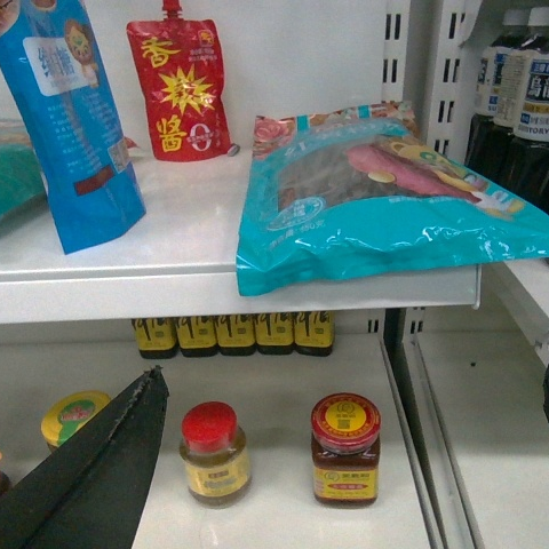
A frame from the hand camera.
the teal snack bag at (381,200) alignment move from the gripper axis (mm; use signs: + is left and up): [-40, -37]
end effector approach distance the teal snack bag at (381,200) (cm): 22
